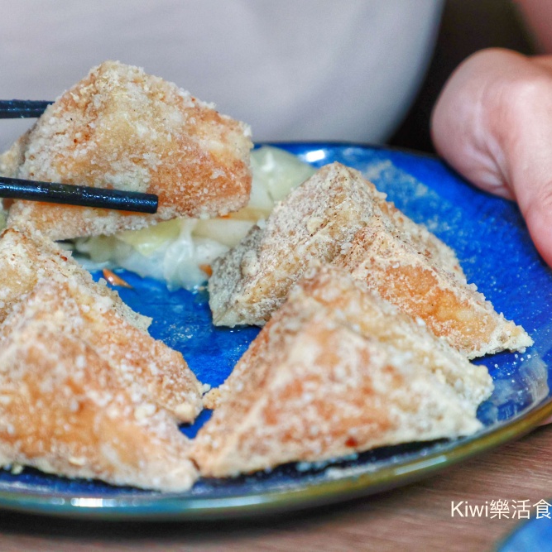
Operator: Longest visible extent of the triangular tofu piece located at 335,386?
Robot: 0.055 metres
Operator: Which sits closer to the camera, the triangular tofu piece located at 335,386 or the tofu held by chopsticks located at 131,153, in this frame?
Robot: The triangular tofu piece
